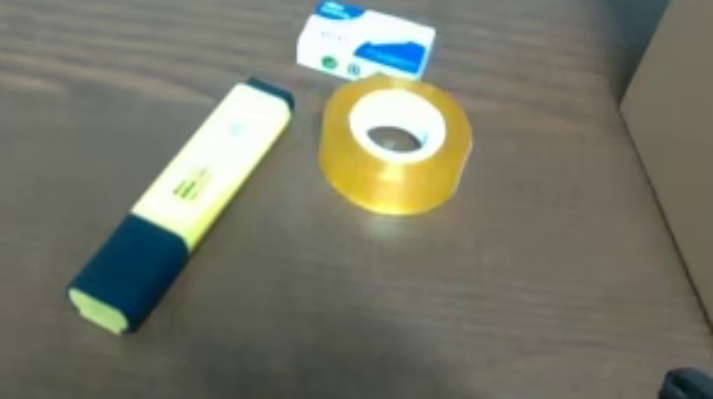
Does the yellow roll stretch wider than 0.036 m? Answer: Yes
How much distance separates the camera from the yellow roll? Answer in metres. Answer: About 0.281 m
